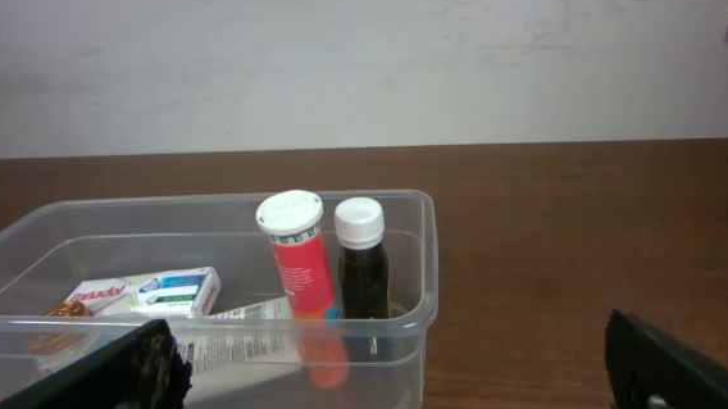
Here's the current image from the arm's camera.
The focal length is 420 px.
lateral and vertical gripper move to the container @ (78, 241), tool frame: left: 10.3 inches, down: 4.8 inches
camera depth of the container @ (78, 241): 14.3 inches
